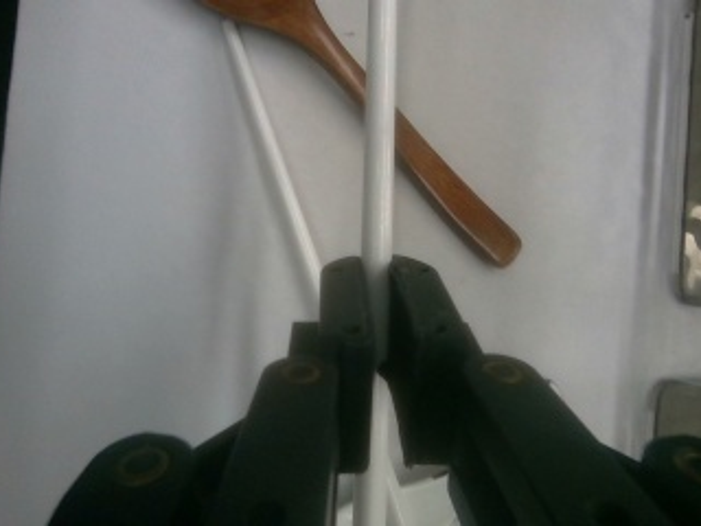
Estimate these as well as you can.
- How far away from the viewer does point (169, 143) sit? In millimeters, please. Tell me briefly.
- Maybe 146 mm.
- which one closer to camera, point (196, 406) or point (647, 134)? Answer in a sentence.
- Point (196, 406) is nearer.
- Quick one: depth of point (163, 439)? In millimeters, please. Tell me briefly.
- Depth: 57 mm.
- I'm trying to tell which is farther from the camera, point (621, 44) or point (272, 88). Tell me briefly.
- Point (621, 44), I'd say.
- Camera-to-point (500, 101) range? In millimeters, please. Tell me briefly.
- Maybe 190 mm.
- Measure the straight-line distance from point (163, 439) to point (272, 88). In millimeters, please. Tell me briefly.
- About 128 mm.
